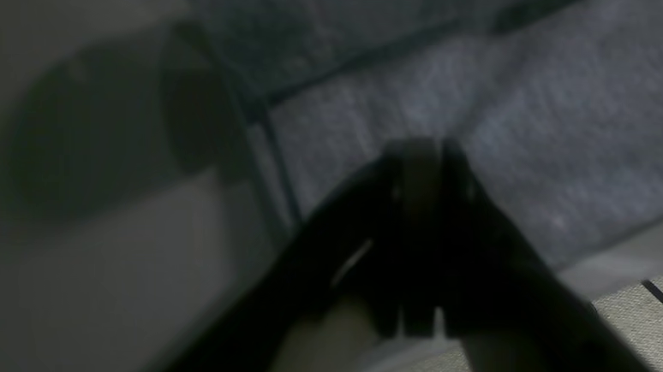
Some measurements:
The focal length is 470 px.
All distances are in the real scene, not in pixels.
[request] What's the distance between the spot at [99, 22] and the spot at [25, 163]? Round it.
[reply] around 4 cm
[request] What is the distance between the camera and the spot at [188, 220]? Round it.
[reply] around 12 cm
[request] From the camera, how far is the spot at [66, 121]? Round it.
[reply] around 13 cm
[request] In this photo, does the spot at [99, 22] lie less than 5.9 cm from the point the shot was taken from? (Y/N)
[reply] N
[request] Give me the direct distance from the spot at [158, 343] to the spot at [15, 349]. Round it.
[reply] around 4 cm
[request] how far away is the spot at [101, 144] from the camera in this shot
Round it.
[reply] around 13 cm
